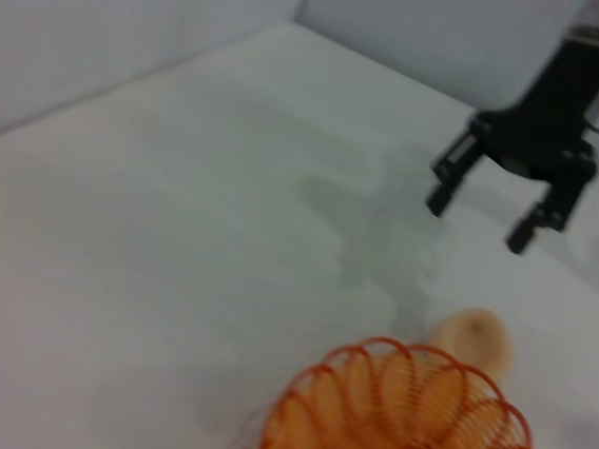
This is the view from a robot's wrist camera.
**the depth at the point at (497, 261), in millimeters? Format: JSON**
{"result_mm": 625}

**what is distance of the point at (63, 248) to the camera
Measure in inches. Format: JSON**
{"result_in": 17.8}

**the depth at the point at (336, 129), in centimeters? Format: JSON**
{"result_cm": 74.1}

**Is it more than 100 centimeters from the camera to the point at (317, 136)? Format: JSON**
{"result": false}

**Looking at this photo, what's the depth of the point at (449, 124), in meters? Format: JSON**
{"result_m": 0.857}

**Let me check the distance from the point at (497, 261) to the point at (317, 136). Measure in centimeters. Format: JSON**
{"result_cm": 23.3}

